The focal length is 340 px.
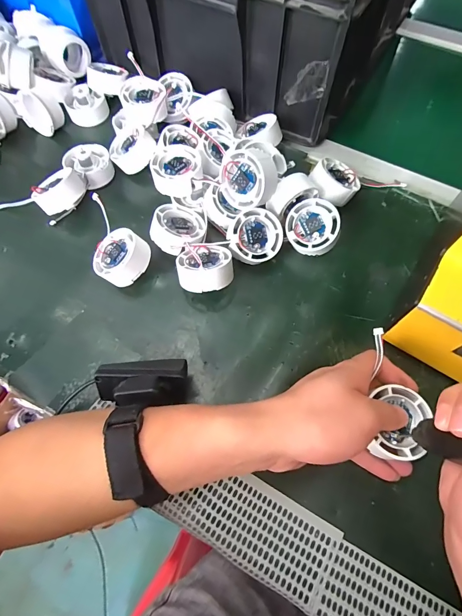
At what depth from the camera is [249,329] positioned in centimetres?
32.7

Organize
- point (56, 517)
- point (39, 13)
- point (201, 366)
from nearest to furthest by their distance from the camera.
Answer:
point (56, 517)
point (201, 366)
point (39, 13)

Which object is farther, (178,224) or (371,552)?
(178,224)

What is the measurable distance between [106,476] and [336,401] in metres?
0.154

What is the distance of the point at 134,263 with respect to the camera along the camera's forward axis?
32.5 centimetres

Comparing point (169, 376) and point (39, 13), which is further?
point (39, 13)

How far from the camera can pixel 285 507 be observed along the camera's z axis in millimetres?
262

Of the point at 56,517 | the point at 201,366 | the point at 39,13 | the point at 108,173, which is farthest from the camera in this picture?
the point at 39,13

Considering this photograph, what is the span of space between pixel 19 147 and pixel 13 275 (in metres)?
0.220

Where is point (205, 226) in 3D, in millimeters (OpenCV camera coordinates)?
(-28, -88, 361)

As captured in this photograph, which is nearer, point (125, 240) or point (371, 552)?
point (371, 552)

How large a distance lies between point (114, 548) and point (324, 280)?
2.992 ft

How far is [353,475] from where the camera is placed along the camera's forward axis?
0.273m

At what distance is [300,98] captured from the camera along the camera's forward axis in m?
0.391

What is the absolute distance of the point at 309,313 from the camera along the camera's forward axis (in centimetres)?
32.9

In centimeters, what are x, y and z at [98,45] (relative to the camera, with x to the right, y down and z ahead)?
(-18.9, -37.6, 48.0)

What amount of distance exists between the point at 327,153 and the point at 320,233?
0.487 ft

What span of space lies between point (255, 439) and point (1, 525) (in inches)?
6.90

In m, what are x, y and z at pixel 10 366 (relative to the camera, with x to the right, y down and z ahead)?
(-0.207, 0.055, 0.316)

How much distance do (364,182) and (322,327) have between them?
0.678 feet

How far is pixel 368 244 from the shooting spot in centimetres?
36.7

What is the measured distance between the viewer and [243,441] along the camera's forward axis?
208mm

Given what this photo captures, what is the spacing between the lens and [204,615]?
14.78 inches
